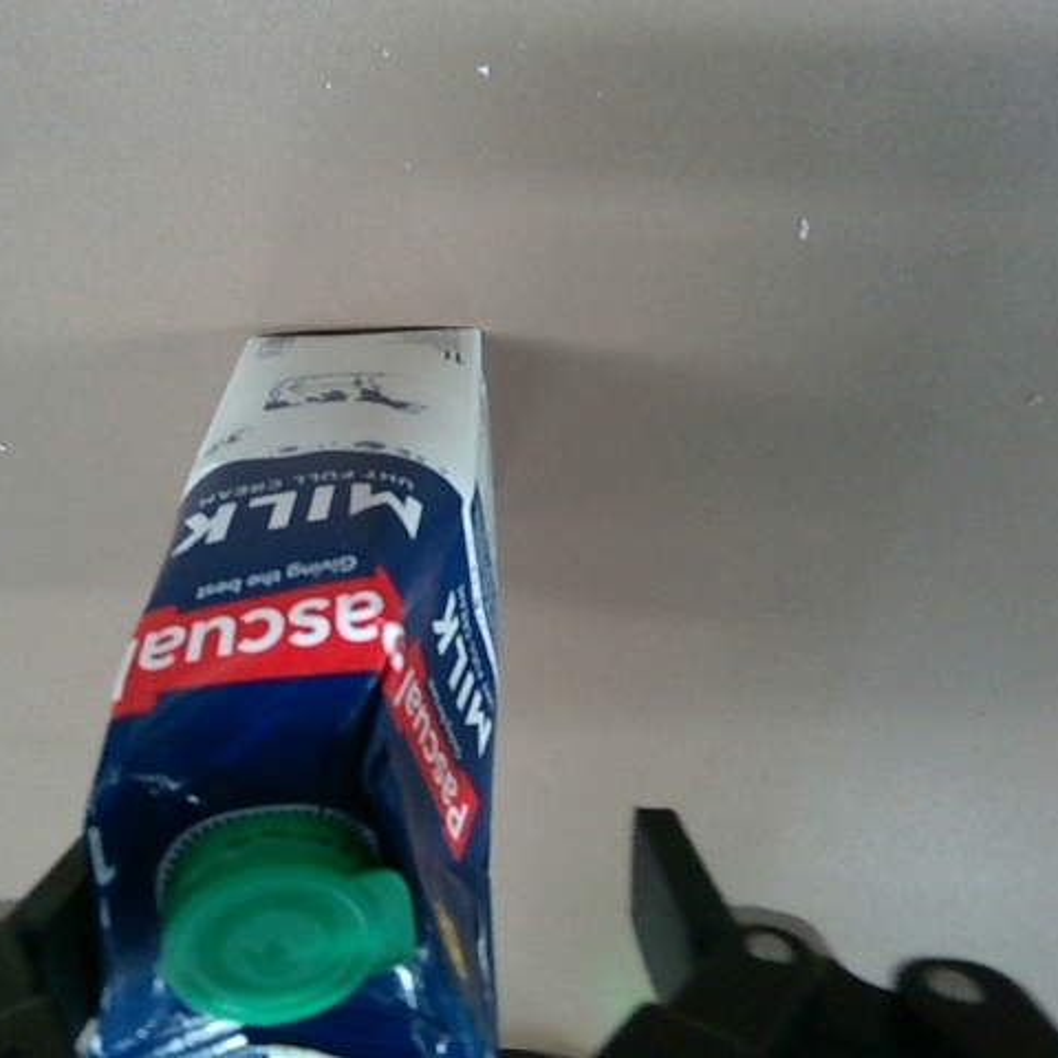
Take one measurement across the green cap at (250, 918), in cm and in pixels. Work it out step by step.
Physical size ≈ 3.4 cm
Opposite edges: (162, 918), (413, 918)
Size in pixels = 413 − 162 = 251 px
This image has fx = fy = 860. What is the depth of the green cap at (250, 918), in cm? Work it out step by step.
Distance from the camera = focal length × physical size ÷ size in pixels = 860 × 3.4 ÷ 251 = 11.6 cm
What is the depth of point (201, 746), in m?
0.113
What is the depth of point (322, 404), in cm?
20.0
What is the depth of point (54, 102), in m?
0.242
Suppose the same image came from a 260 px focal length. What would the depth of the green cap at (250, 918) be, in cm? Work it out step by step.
Distance from the camera = focal length × physical size ÷ size in pixels = 260 × 3.4 ÷ 251 = 3.5 cm
